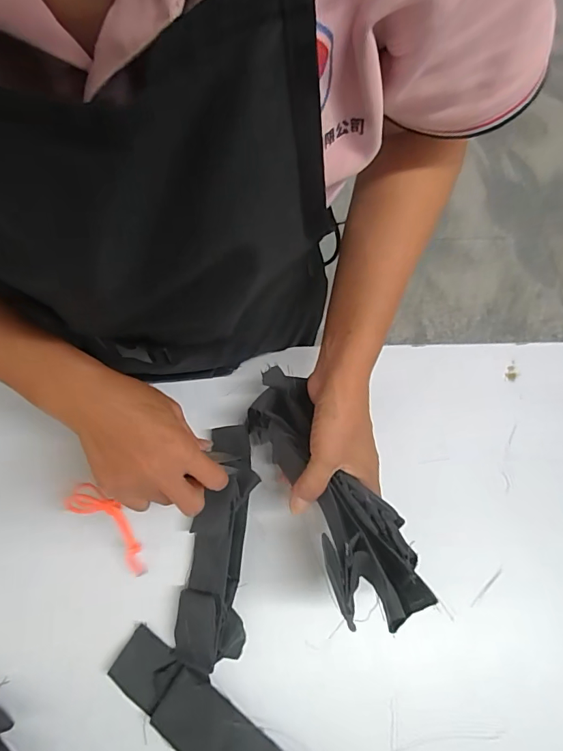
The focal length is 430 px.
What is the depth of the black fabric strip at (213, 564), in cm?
38.0
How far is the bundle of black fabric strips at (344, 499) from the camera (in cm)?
34.5
